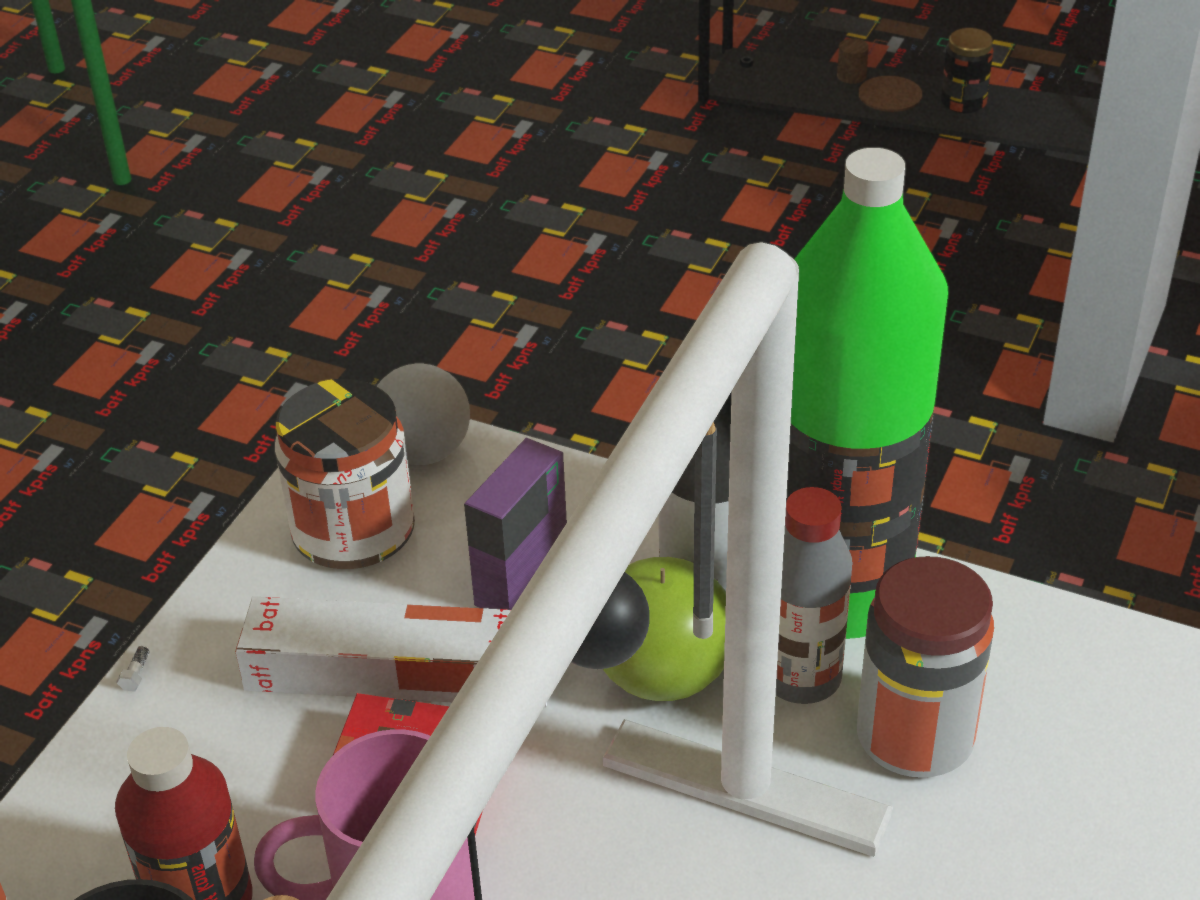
### From the camera, how far is the bottle seen at (x=180, y=820)?
a. 954 mm
b. 239 mm
c. 120 mm
d. 478 mm
a.

### Range to pixel (x=847, y=617)?
a. 591 mm
b. 1100 mm
b.

### Estimate depth: pixel (x=365, y=810).
a. 1022 mm
b. 1892 mm
c. 3502 mm
a.

### Estimate the distance that separates the box seen at (x=362, y=647) and the ball seen at (x=428, y=411).
a. 187 mm
b. 73 mm
c. 117 mm
a.

